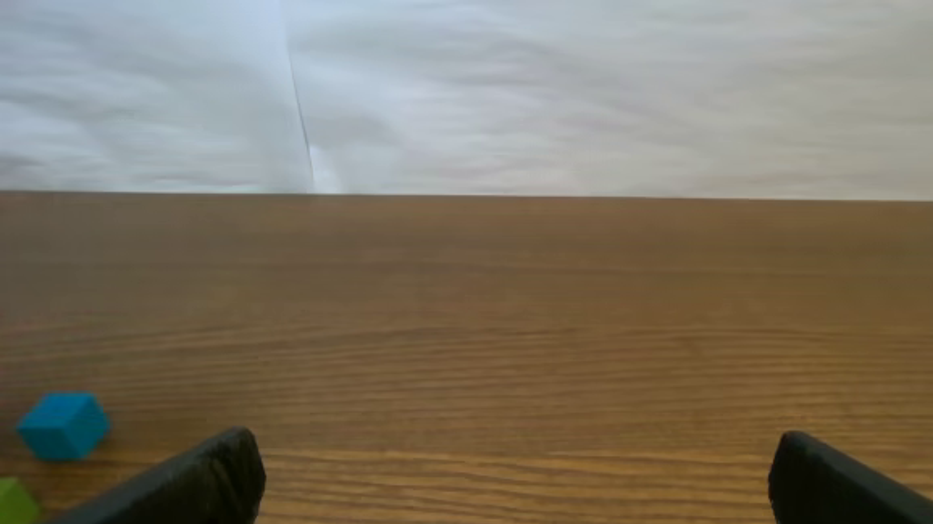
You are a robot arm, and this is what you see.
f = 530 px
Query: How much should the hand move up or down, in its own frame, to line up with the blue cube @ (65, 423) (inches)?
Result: down by 5 inches
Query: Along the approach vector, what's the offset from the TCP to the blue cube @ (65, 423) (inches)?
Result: approximately 6 inches
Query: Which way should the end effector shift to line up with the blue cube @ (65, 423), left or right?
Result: left
